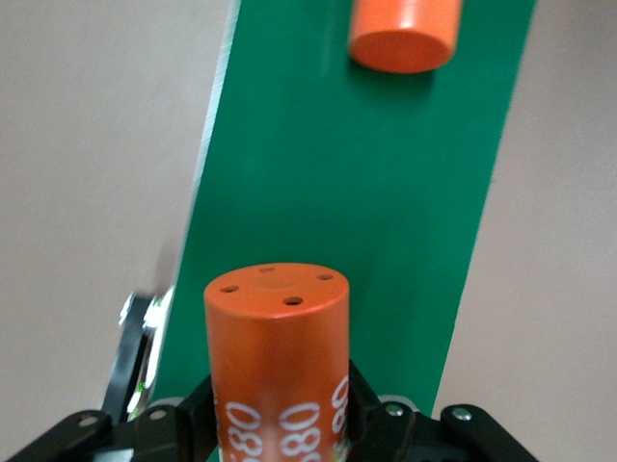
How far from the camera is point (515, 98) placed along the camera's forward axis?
276 millimetres

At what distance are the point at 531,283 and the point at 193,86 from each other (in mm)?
286

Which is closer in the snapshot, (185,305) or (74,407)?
(185,305)

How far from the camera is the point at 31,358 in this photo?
0.23 meters

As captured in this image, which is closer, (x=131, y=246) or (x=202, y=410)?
(x=202, y=410)

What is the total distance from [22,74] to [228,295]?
0.22 meters

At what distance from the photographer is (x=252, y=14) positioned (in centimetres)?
17.4

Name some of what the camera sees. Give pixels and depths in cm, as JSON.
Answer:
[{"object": "orange cylinder", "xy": [278, 357], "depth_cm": 10.1}]

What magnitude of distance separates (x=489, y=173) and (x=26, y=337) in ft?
0.96

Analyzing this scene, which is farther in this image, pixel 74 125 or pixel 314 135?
pixel 74 125

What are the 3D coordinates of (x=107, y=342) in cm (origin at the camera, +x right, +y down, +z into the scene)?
(-13.3, 7.0, 24.1)

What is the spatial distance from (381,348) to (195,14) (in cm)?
23.1

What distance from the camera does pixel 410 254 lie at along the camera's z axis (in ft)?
0.63

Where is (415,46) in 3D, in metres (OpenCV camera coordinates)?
(0.045, -0.082, 0.161)

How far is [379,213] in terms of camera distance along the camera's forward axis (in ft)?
0.62

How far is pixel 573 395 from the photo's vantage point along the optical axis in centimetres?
30.4

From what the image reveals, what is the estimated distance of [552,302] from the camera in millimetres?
295

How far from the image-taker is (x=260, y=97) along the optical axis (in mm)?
177
